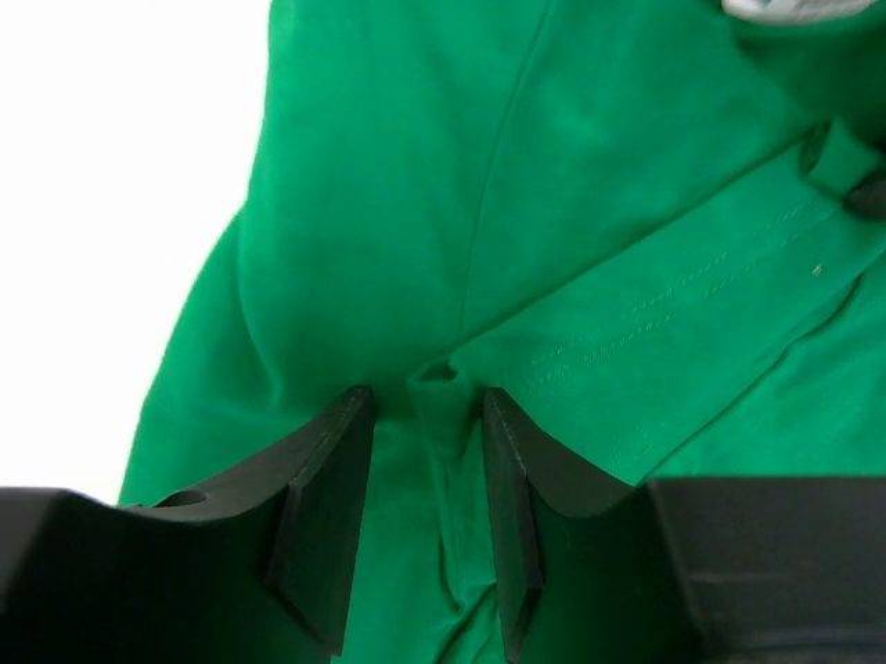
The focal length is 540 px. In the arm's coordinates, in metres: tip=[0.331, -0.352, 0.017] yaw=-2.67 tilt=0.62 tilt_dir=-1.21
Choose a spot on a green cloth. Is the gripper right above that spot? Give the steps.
Green cloth: at (548, 201)
Going straight down, the gripper lands at: (425, 398)
Offset right in the image ≈ 0.032 m
Offset up in the image ≈ 0.052 m
Image right, in the arm's axes = (cos(yaw), sin(yaw)) = (cos(-2.67), sin(-2.67)) = (-0.891, -0.454)
Image up, in the arm's axes = (-sin(yaw), cos(yaw)) = (0.454, -0.891)
Move = offset right * image right + offset up * image up = 0.032 * (-0.891, -0.454) + 0.052 * (0.454, -0.891) = (-0.005, -0.061) m
Target = tip + move = (0.331, -0.352) + (-0.005, -0.061) = (0.326, -0.413) m
Length of the move = sqrt((-0.005)^2 + (-0.061)^2) = 0.061 m
Lined up (within 0.02 m)? 0.061 >= 0.02, so no
